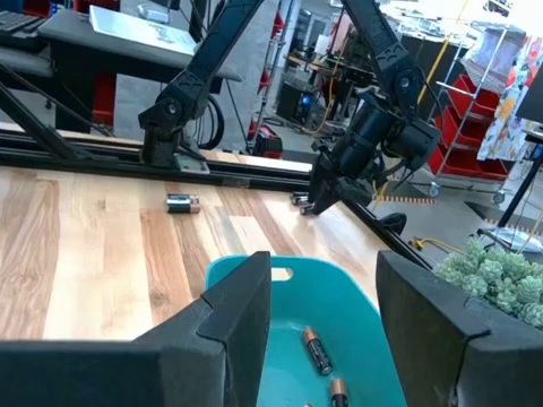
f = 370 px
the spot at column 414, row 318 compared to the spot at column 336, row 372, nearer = The spot at column 414, row 318
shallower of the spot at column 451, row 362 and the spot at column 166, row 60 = The spot at column 451, row 362
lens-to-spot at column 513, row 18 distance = 337 centimetres
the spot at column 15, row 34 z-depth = 90 centimetres
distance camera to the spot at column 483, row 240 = 297 centimetres
